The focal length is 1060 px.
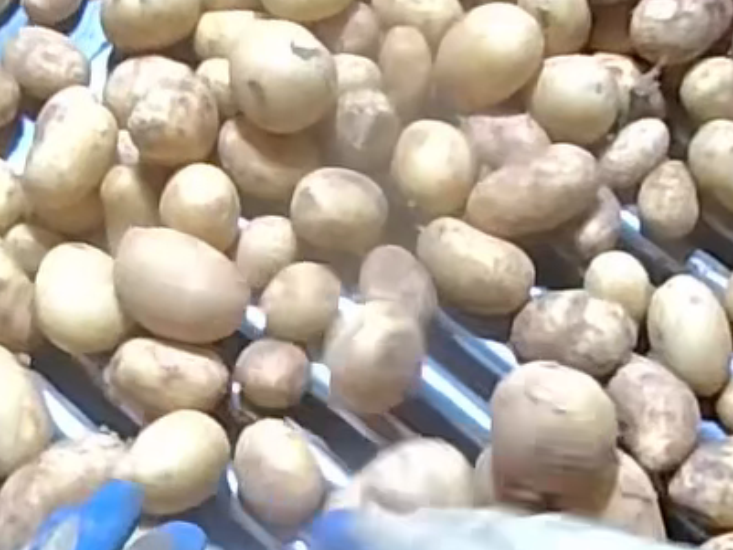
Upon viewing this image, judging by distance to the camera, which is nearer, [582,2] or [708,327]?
[708,327]

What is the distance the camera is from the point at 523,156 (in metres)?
0.488

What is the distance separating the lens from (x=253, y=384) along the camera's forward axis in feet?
1.470

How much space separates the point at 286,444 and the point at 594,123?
202 mm

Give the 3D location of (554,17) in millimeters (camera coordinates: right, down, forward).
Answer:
(90, -124, 505)

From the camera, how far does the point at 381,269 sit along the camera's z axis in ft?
1.553

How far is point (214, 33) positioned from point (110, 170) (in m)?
0.095

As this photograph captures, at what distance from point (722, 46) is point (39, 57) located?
0.331 metres

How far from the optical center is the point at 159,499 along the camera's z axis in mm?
413

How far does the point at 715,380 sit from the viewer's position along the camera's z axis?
0.459 meters

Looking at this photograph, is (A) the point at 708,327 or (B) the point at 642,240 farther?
(B) the point at 642,240

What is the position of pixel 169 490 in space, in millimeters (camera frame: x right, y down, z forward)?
(-77, 84, 416)

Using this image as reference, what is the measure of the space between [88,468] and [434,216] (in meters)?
0.187

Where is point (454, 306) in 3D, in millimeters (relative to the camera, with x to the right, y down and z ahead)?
(39, 13, 477)

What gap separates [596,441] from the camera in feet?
1.308

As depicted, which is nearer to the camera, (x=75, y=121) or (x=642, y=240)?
(x=75, y=121)

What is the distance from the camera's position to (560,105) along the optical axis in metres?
0.491

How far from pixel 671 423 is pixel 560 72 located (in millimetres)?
167

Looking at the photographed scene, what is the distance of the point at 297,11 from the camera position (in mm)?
500

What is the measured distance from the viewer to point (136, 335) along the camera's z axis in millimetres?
463

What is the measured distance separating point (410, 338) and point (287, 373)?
2.18 inches
